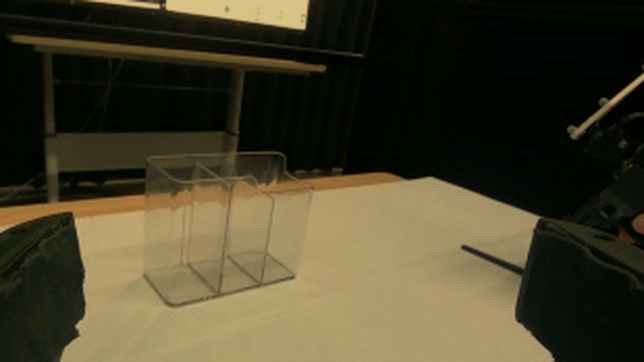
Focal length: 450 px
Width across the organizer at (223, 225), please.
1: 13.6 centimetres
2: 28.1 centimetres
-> 1
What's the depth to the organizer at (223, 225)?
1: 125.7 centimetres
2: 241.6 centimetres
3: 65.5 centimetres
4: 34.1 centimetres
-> 4
